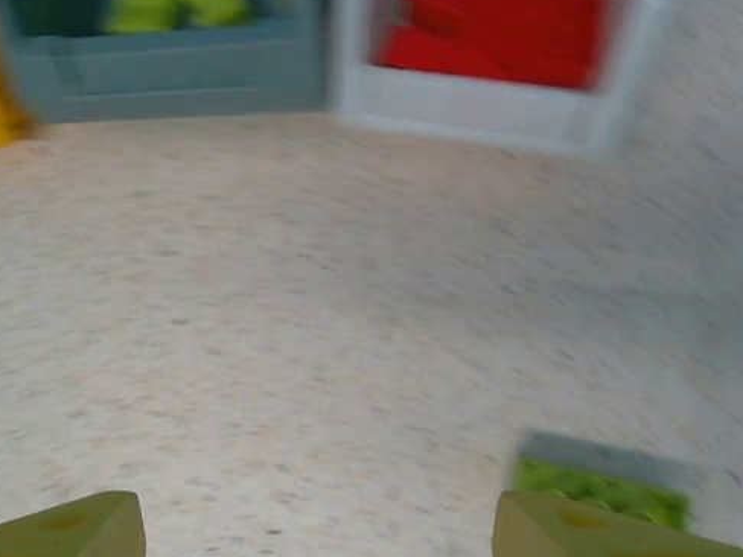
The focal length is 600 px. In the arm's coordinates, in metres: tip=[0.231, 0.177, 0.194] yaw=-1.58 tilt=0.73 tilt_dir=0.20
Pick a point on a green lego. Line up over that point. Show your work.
Green lego: at (602, 486)
Spot straight below the gripper: (389, 474)
Gap right in the image ~ 0.084 m
Gap up in the image ~ -0.004 m
Image right, in the arm's axes = (cos(yaw), sin(yaw)) = (cos(-1.58), sin(-1.58)) = (-0.009, -1.000)
Image up, in the arm's axes = (-sin(yaw), cos(yaw)) = (1.000, -0.009)
Move = gap right * image right + gap up * image up = 0.084 * (-0.009, -1.000) + (-0.004) * (1.000, -0.009) = (-0.005, -0.084) m
Goal = tip + move = (0.231, 0.177) + (-0.005, -0.084) = (0.226, 0.093) m
Distance to move = sqrt((-0.005)**2 + (-0.084)**2) = 0.084 m
Lined up already (within 0.02 m)? 0.084 >= 0.02, so no
